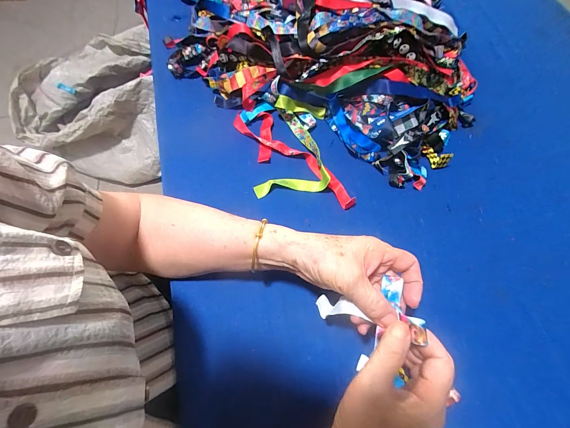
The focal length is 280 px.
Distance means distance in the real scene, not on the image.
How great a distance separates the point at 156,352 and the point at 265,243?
18.8 centimetres

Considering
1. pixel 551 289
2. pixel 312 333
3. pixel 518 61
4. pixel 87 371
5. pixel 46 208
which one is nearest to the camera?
pixel 87 371

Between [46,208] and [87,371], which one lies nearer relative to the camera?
[87,371]

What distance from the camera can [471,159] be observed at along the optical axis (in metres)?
0.483

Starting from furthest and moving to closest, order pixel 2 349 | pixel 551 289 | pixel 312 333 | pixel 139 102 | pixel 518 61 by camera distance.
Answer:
pixel 139 102 → pixel 518 61 → pixel 551 289 → pixel 312 333 → pixel 2 349

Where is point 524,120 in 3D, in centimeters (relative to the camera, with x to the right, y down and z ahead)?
(47.2, -18.4, 54.4)

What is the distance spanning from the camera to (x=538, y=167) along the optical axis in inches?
19.31

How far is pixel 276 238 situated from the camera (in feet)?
0.991

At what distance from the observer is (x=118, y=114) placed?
1.088 metres

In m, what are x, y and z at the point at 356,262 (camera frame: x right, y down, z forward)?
(0.070, 0.047, 0.271)

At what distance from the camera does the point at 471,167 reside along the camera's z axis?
0.476m

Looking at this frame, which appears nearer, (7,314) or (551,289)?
(7,314)

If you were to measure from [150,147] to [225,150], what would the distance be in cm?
84.7

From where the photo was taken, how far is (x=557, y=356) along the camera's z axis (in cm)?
35.4

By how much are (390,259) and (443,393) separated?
11.8 cm

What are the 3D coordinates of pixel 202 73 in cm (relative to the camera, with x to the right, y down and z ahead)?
(-15.2, -25.8, 50.8)

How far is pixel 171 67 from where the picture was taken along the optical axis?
0.510m

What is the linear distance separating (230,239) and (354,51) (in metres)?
0.351

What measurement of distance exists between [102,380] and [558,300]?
54.2 cm

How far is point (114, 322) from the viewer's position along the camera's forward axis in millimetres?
206

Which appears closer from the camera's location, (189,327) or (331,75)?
(189,327)

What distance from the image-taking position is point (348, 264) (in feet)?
0.877

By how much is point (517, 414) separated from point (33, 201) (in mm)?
541
